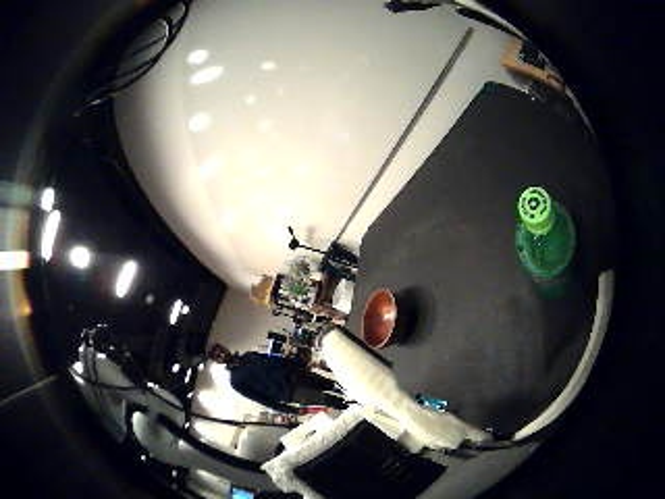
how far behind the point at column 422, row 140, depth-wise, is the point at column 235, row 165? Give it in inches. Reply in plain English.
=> By about 14.9 inches.
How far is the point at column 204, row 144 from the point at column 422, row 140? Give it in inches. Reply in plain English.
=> Best guess: 54.3 inches.
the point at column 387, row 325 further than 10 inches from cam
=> Yes
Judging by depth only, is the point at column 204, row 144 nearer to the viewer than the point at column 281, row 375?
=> Yes
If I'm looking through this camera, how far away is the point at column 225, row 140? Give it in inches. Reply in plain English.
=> It's about 31.5 inches away.
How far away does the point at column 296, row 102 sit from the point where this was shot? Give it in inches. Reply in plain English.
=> Close to 22.8 inches.
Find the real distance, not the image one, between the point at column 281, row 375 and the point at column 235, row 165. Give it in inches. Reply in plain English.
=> That's roughly 69.1 inches.
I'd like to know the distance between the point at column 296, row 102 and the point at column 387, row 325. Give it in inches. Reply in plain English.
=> Around 39.4 inches, point to point.
